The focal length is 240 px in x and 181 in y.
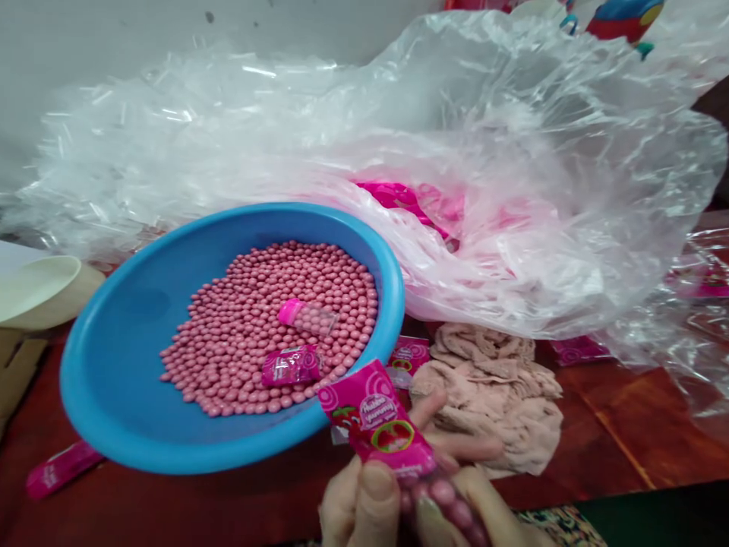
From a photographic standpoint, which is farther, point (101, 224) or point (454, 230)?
point (101, 224)

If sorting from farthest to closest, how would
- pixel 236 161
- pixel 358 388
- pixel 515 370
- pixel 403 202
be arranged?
pixel 403 202
pixel 236 161
pixel 515 370
pixel 358 388

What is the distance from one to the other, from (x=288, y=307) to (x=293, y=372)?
88 millimetres

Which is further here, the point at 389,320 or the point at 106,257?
the point at 106,257

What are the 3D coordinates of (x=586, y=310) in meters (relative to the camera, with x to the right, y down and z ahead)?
(0.185, 0.041, 0.204)

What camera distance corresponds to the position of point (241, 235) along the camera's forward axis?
0.324 m

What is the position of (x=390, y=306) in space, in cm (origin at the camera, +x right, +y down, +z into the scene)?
(2.2, 3.6, 20.1)

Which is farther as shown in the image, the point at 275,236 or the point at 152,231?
the point at 152,231

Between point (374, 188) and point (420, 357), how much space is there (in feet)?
1.030

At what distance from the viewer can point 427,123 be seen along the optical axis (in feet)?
0.948

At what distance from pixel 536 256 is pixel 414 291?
4.48 inches

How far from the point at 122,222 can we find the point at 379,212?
19.56 inches

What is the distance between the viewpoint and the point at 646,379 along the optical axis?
0.237 m

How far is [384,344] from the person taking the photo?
0.601 ft

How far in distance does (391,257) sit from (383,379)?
138 mm

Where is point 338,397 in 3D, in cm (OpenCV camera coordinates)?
(-1.3, 8.1, 11.9)

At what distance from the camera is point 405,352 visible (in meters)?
0.274

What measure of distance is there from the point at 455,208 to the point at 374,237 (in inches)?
5.88

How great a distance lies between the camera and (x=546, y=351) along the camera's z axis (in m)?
0.255

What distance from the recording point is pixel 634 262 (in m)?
0.185

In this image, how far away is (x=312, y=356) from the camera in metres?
0.224

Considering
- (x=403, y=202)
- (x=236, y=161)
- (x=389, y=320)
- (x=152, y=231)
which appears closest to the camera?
(x=389, y=320)

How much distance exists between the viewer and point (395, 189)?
14.92 inches
